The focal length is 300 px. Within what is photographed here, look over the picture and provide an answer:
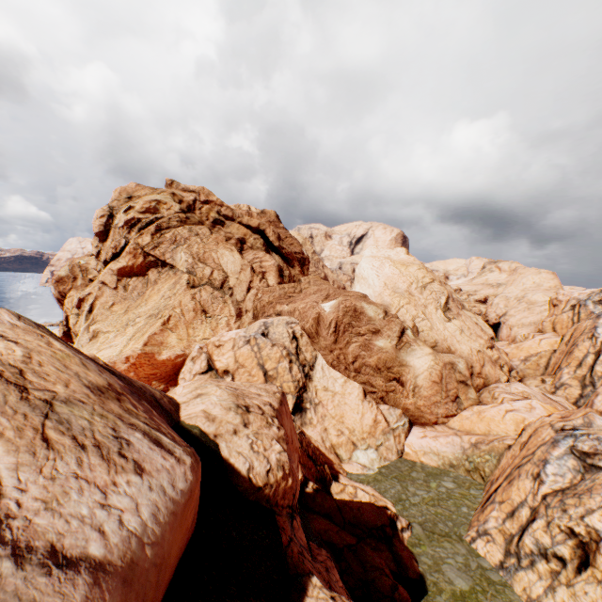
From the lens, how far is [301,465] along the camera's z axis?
687 inches

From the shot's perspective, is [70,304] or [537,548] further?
[70,304]

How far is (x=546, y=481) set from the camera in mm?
14945

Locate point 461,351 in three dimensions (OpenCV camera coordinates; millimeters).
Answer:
(17799, 5585, 33406)

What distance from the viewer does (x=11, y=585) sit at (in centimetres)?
219

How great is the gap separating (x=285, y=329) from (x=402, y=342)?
1176 centimetres

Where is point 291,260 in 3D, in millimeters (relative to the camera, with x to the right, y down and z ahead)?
(-1634, -6771, 49812)

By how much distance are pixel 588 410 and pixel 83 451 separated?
2496cm

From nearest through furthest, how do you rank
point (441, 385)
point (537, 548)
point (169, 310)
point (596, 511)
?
point (596, 511)
point (537, 548)
point (441, 385)
point (169, 310)

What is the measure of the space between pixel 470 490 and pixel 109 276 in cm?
4036

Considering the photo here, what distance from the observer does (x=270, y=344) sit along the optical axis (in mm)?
28938

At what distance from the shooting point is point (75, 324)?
118 feet

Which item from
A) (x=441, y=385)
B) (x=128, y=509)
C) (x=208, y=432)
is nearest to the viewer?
(x=128, y=509)

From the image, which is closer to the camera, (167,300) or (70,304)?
(167,300)

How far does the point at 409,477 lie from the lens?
2295 cm

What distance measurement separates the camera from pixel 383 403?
2936 cm

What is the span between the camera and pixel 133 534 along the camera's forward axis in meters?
2.99

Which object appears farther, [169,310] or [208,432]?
[169,310]

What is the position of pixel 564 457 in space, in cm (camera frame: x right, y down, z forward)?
(1331, 790, 1519)

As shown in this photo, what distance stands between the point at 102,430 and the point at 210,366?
28067 mm

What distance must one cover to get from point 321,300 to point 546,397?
82.8ft

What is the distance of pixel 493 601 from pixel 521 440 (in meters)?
10.5

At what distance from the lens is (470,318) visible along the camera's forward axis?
128 ft
